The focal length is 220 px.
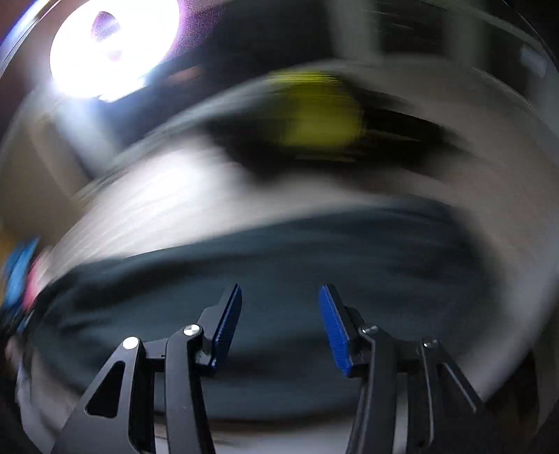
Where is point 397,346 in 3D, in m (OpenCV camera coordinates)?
(0.043, 0.041, 0.062)

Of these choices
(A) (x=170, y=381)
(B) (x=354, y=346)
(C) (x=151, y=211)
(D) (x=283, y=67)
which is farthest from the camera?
(D) (x=283, y=67)

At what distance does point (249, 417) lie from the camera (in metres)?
0.129

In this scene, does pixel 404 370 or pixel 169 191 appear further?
pixel 169 191

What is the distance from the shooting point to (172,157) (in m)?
0.420

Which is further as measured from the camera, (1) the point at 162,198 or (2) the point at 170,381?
(1) the point at 162,198

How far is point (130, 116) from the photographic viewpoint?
44.6 cm

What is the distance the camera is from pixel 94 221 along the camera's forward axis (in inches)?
16.29

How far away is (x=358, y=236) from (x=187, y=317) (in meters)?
0.191

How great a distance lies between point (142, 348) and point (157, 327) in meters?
0.151

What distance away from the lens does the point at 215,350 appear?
0.068 m

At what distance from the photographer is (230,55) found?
0.431 metres

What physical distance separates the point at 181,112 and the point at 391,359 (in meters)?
0.684

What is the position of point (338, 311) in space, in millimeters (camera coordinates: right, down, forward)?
(26, 34, 87)

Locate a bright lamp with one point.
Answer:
(112,45)

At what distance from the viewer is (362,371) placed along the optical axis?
6.3cm

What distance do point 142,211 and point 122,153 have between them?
366mm

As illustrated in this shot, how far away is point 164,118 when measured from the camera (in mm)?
500
